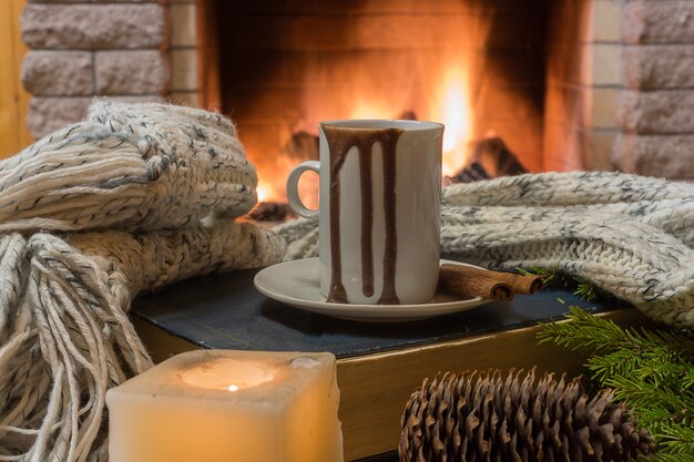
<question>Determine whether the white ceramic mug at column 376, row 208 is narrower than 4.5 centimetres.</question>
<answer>no</answer>
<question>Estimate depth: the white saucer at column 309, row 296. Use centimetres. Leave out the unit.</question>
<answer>81</answer>
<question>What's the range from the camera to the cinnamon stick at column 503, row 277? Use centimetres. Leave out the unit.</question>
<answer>79</answer>
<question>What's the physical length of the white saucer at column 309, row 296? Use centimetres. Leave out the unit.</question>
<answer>13</answer>
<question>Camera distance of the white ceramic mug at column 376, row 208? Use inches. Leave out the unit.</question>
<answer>31</answer>
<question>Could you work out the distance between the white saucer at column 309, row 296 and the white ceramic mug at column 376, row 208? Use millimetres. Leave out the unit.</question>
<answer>66</answer>
